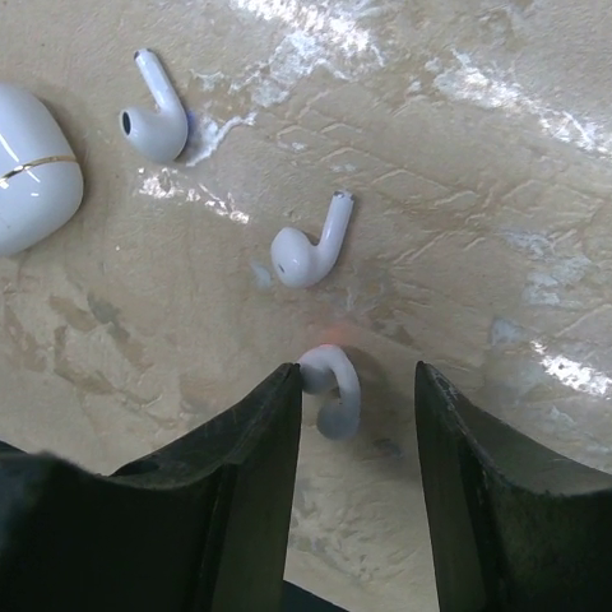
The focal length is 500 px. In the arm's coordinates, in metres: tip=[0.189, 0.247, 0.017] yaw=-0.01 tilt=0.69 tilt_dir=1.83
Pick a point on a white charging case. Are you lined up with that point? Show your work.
White charging case: at (14, 184)
Where the gripper would land if lowered vertically: (365, 364)
Gap right in the image ≈ -0.098 m
Gap up in the image ≈ 0.055 m
Image right, in the arm's axes = (cos(yaw), sin(yaw)) = (cos(-0.01), sin(-0.01)) = (1.000, -0.010)
Image up, in the arm's axes = (-sin(yaw), cos(yaw)) = (0.010, 1.000)
Move = gap right × image right + gap up × image up = -0.098 × (1.000, -0.010) + 0.055 × (0.010, 1.000) = (-0.097, 0.056) m
Target = tip + move = (0.189, 0.247) + (-0.097, 0.056) = (0.092, 0.303) m
Length of the move = √((-0.097)² + 0.056²) = 0.112 m
Lined up (within 0.02 m)? 0.112 ≥ 0.02, so no
